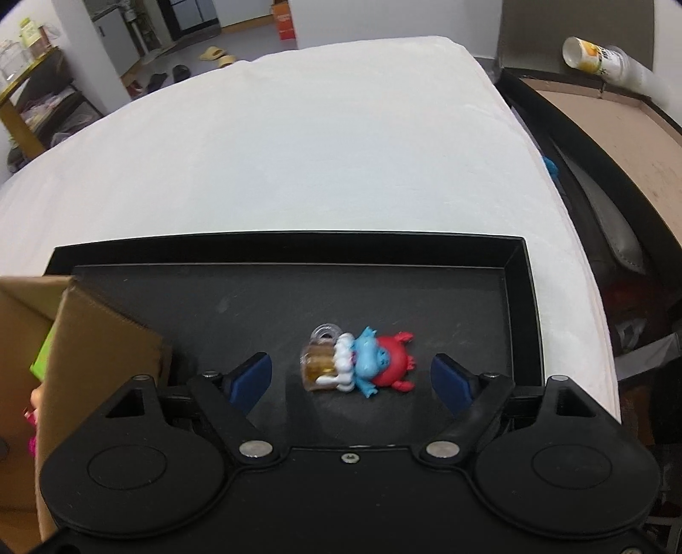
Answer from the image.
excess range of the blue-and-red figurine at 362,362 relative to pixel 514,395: 0.072 m
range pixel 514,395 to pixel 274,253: 0.163 m
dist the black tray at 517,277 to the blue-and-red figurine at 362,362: 0.102 m
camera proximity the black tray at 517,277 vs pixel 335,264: the black tray at 517,277
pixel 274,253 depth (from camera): 0.201 m
